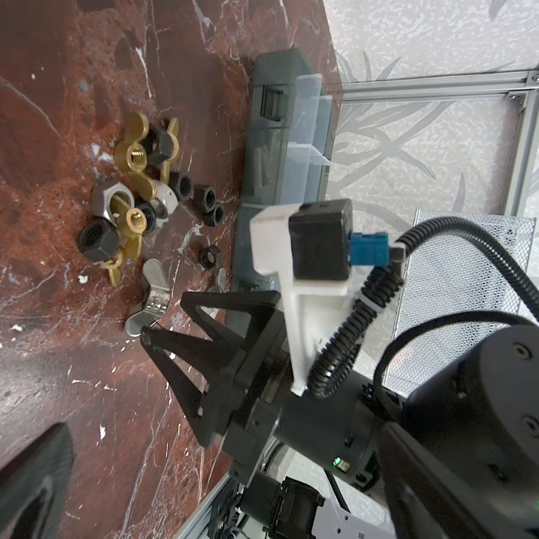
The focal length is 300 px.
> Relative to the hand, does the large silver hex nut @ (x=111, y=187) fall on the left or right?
Left
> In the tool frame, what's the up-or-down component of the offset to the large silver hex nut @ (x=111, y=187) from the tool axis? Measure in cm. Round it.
5 centimeters up
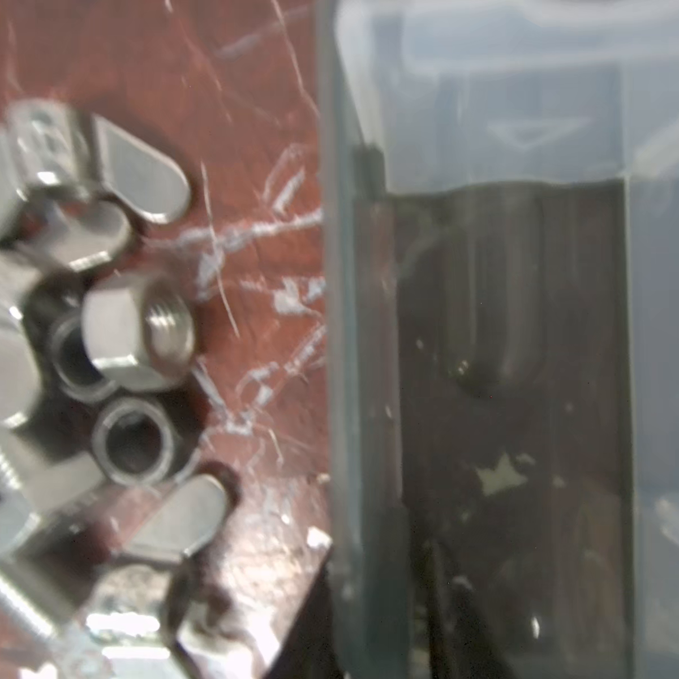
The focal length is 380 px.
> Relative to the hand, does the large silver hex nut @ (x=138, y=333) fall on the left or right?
Left
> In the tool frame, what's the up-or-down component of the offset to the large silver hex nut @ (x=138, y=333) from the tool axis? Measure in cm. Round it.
5 centimeters up
